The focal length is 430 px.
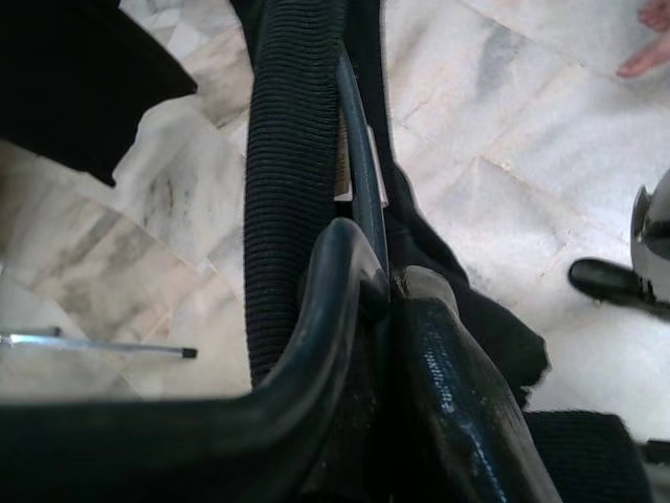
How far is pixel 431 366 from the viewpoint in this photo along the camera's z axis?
0.214 feet

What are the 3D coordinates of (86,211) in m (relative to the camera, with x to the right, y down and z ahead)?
(-0.743, -0.114, 1.240)

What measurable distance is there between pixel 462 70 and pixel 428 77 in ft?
0.25

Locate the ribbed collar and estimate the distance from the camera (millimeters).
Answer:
[288, 157], 114 millimeters

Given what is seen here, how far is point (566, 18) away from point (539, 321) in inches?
26.50

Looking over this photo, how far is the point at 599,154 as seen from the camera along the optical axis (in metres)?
0.82

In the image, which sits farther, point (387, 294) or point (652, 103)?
point (652, 103)

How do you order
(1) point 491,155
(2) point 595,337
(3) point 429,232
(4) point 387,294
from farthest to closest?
(1) point 491,155, (2) point 595,337, (3) point 429,232, (4) point 387,294

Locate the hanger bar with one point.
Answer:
(356, 157)

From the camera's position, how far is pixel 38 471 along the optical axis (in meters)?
0.05

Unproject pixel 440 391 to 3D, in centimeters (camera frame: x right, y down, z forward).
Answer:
(1.5, 2.1, 6.4)

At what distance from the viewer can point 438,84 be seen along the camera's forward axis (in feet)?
3.22

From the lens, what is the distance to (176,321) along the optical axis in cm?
103.1

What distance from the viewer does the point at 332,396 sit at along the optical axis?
72mm

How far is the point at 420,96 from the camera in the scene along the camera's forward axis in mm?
985

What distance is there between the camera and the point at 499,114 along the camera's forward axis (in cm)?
91.2

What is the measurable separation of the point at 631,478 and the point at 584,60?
1028 millimetres

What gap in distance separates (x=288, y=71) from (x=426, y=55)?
1.01 metres

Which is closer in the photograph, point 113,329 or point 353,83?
point 353,83
